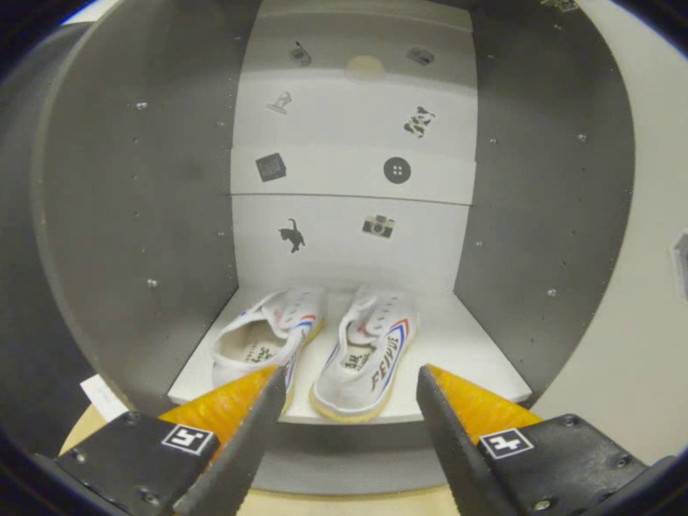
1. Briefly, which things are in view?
Sneakers, a cabinet, a shelf, stickers, gripper fingers
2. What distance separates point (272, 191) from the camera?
About 15.0 inches
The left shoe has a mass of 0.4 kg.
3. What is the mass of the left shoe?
The left shoe has a mass of 0.4 kg.
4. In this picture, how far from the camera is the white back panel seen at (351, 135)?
About 14.1 inches
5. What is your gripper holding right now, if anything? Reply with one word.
Nothing
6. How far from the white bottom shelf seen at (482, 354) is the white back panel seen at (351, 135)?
About 14.0 inches
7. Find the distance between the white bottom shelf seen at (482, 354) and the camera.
About 10.8 inches
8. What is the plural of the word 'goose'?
Geese
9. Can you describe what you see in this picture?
A pair of white sneakers with red and blue stripes sits on a white shelf inside a grey-sided cabinet, with a gripper's two fingers in front.
